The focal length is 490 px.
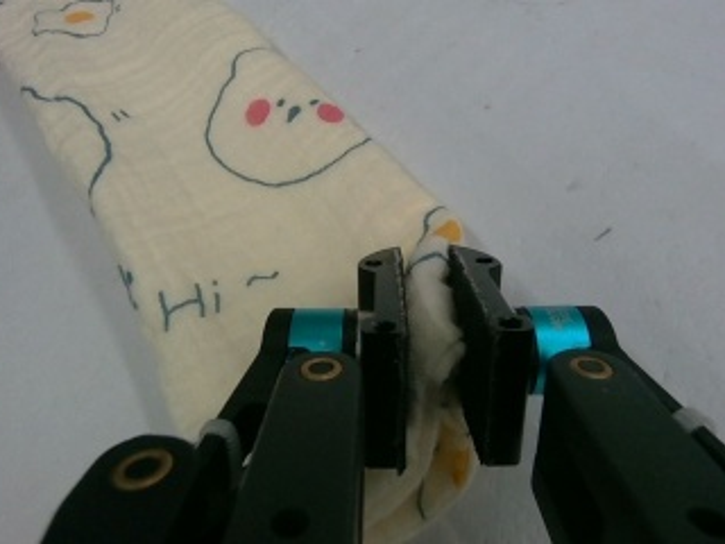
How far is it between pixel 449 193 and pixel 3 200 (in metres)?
0.157

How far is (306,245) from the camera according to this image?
4.57 inches

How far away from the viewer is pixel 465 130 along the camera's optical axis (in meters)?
0.136

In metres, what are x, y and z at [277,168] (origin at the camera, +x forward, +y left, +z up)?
(0.130, 0.022, 0.027)

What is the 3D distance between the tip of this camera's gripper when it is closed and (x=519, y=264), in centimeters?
2.8

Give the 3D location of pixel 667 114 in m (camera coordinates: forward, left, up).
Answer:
(0.122, -0.077, 0.040)

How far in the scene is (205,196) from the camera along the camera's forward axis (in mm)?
132

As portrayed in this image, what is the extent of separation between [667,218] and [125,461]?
11.6 centimetres

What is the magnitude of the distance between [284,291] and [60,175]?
11.2 cm

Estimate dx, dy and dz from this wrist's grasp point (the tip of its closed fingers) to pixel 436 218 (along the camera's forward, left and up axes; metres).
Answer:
(0.000, -0.006, 0.019)

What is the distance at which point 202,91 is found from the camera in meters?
0.157

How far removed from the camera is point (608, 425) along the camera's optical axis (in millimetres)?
56

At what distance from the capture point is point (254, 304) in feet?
0.367

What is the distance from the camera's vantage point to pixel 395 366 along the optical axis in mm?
71

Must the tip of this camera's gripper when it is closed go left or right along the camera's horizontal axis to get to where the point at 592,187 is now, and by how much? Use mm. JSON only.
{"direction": "right", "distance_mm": 45}

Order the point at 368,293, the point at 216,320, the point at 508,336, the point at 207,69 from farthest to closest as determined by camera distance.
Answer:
the point at 207,69, the point at 216,320, the point at 368,293, the point at 508,336

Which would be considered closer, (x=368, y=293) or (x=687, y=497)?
(x=687, y=497)

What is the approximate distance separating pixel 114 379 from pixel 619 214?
0.443 ft

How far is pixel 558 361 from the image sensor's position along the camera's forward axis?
0.068 m

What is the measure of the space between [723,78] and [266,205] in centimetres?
12.0

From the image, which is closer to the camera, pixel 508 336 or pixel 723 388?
pixel 508 336

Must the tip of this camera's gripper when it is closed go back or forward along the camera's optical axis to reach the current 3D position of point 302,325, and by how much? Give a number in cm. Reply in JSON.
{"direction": "back", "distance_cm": 3.0}

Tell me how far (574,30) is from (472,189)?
6.0 cm

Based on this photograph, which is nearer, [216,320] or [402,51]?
[216,320]

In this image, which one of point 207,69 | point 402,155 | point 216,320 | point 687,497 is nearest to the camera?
point 687,497

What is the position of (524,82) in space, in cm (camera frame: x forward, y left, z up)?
(13.7, -4.6, 5.3)

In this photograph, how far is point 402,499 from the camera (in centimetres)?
8.5
